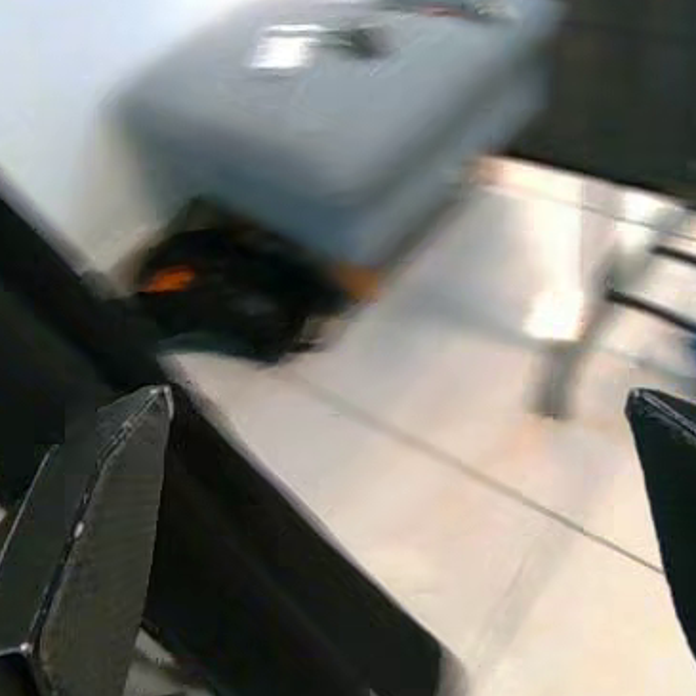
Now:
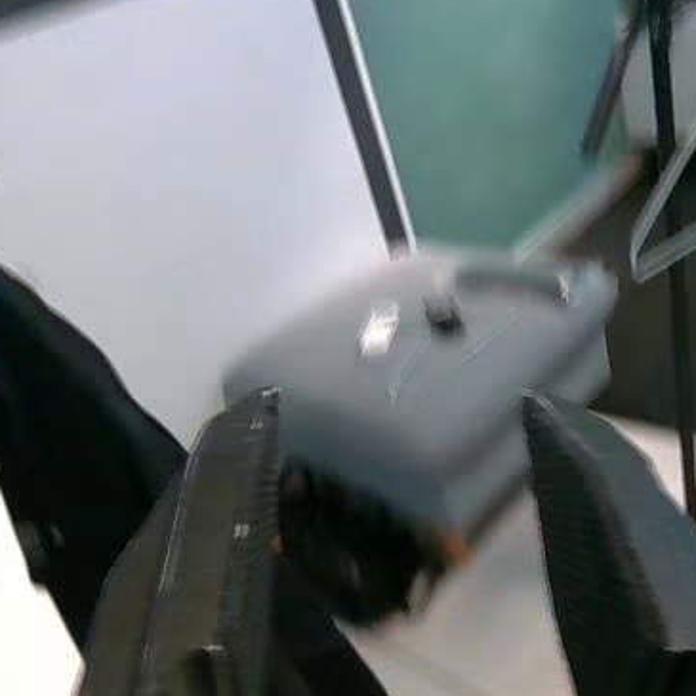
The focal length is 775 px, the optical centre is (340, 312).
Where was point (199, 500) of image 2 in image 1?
on the gripper
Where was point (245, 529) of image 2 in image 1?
on the gripper
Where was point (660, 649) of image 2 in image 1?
on the gripper
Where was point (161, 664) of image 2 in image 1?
on the gripper
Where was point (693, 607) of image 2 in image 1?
on the gripper
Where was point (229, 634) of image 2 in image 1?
on the gripper
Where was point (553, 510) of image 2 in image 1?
on the gripper
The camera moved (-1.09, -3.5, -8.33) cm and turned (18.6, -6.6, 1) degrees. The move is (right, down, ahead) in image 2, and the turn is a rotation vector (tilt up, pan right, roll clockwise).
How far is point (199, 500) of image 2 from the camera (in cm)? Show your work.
Same point in image 1: it moves with the camera, so can't triangulate
Depth by eye ≈ 8.2 cm
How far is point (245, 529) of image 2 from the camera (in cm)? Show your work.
Same point in image 1: it moves with the camera, so can't triangulate
Depth by eye ≈ 8.0 cm
